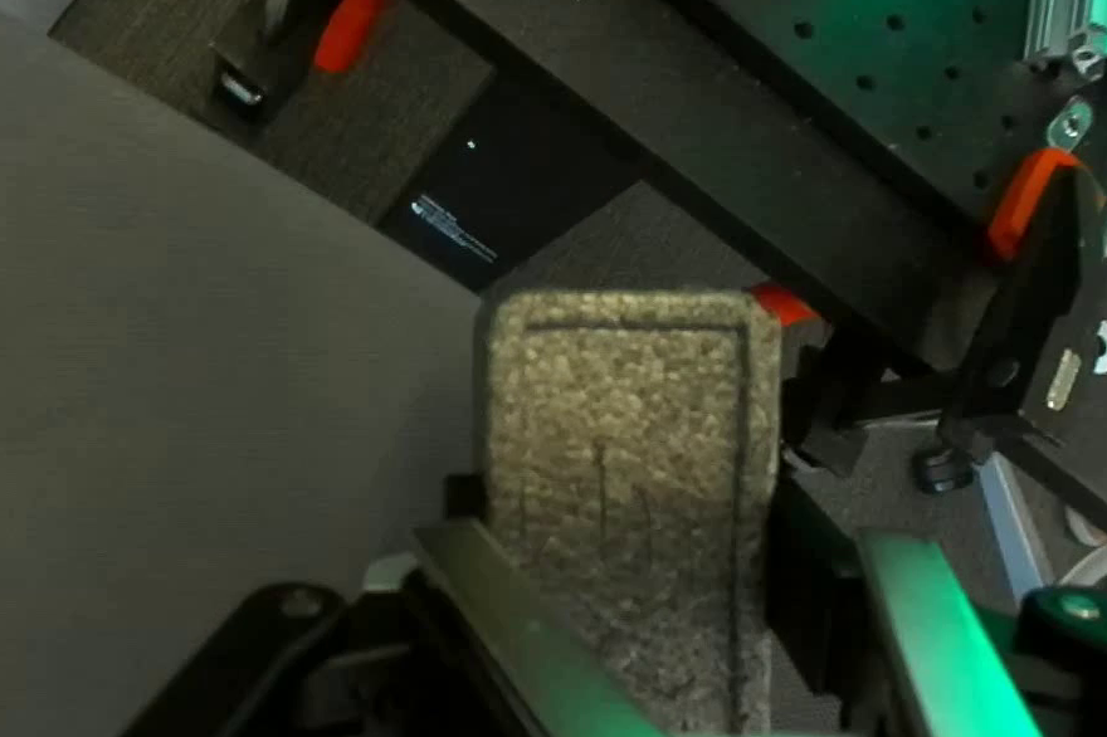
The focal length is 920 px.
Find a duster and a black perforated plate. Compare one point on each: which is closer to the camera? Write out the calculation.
Duster: pixel (630, 448), depth: about 15.7 cm
Black perforated plate: pixel (839, 108), depth: about 28.0 cm
Comparison: 15.7 < 28.0
Closer to the camera: duster
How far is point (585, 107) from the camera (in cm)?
26.9
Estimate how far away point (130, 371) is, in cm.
21.2
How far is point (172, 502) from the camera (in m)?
0.210
